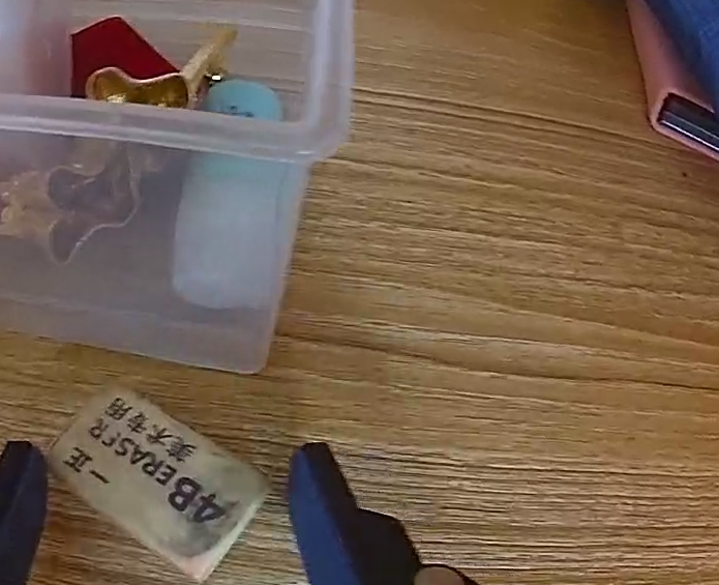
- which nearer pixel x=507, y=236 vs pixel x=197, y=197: pixel x=197, y=197
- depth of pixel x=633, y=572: 5.1 inches
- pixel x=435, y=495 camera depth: 5.2 inches
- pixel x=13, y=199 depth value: 3.6 inches
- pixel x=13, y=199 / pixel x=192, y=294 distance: 1.4 inches
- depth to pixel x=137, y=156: 3.2 inches
